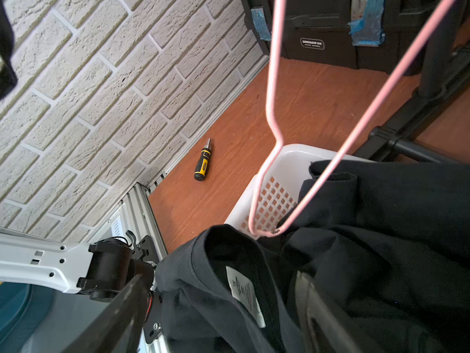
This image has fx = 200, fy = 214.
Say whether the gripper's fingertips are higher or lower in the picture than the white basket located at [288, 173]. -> In the picture, the gripper's fingertips appear lower than the white basket located at [288, 173].
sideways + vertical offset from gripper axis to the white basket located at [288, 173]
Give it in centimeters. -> Move the gripper 9.3 cm to the right and 4.0 cm down.
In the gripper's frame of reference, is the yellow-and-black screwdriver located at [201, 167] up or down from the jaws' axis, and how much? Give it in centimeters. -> You'd move 11.7 cm down.
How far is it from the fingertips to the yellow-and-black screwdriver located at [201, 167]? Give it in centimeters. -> roughly 40.0 cm
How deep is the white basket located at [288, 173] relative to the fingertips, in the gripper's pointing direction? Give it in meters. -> 0.194 m from the fingertips.
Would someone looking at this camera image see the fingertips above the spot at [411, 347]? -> Yes.
